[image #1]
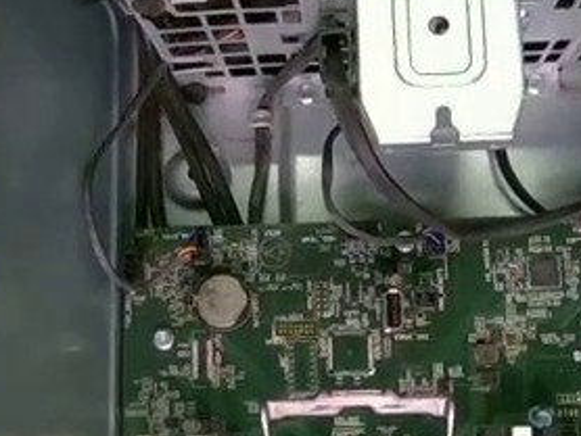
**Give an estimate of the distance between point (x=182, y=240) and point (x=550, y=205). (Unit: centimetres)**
14.2

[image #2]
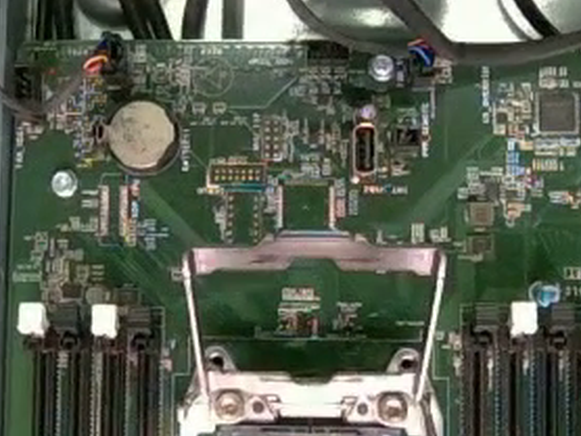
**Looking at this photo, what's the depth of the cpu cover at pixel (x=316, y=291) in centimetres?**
24.2

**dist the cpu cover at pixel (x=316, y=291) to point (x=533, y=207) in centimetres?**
6.8

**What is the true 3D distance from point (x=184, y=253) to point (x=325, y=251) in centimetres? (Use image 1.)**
5.3

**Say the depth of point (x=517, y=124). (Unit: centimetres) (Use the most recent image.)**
24.7

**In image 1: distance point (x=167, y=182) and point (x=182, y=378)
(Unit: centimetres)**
7.6

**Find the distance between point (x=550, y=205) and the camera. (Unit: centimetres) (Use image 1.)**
31.9

